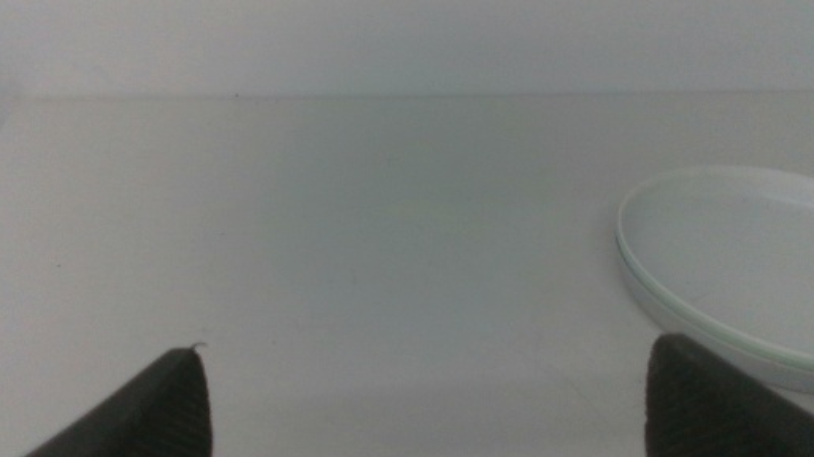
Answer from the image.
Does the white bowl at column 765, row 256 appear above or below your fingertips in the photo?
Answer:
above
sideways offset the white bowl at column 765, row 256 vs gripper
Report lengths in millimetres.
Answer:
216 millimetres right
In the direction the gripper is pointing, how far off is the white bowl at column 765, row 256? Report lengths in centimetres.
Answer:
~29.9 centimetres
